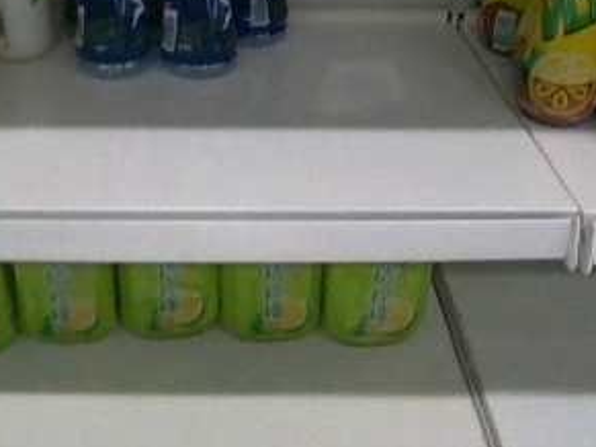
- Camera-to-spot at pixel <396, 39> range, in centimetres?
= 80
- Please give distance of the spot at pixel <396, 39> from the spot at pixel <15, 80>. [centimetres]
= 36
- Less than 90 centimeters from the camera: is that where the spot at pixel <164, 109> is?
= yes
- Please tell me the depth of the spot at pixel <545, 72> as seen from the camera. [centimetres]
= 64
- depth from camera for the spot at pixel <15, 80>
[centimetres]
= 69
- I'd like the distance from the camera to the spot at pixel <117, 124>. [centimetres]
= 63
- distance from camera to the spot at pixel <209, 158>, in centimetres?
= 60
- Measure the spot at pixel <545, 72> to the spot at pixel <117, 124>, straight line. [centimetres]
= 33
